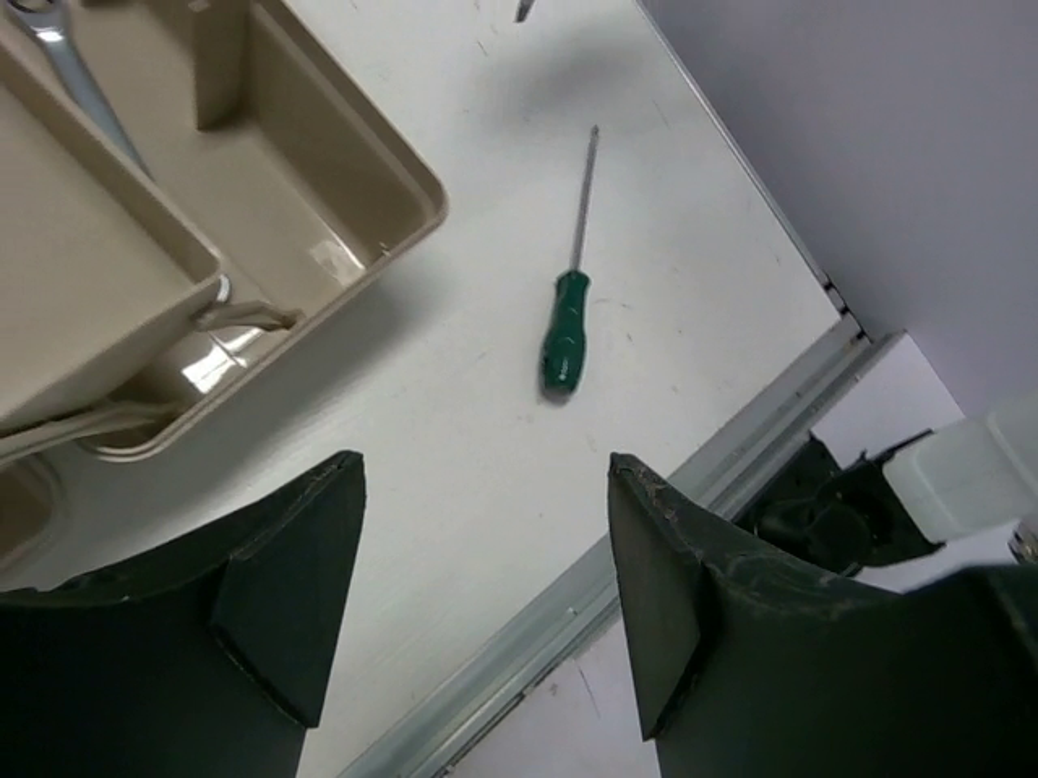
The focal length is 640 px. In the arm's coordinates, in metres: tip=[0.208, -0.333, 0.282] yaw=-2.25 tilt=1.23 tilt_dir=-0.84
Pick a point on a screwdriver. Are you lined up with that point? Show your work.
Screwdriver: at (563, 349)
Where the gripper would land, going straight down: (314, 547)
Offset right in the image: about 0.152 m
Offset up in the image: about 0.141 m
Image right, in the arm's axes = (cos(yaw), sin(yaw)) = (cos(-2.25), sin(-2.25)) = (-0.628, -0.778)
Image up, in the arm's axes = (-sin(yaw), cos(yaw)) = (0.778, -0.628)
Move = offset right * image right + offset up * image up = 0.152 * (-0.628, -0.778) + 0.141 * (0.778, -0.628) = (0.014, -0.207) m
Goal = tip + move = (0.208, -0.333) + (0.014, -0.207) = (0.222, -0.540) m
Length of the move = sqrt(0.014^2 + (-0.207)^2) = 0.207 m
Lined up (within 0.02 m)? 0.207 >= 0.02, so no
